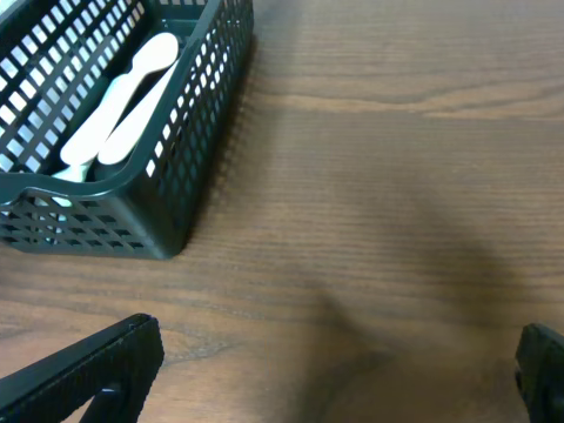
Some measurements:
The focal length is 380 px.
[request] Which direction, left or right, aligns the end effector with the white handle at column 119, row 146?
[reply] Left.
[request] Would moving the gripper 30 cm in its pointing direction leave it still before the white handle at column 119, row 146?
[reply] No.
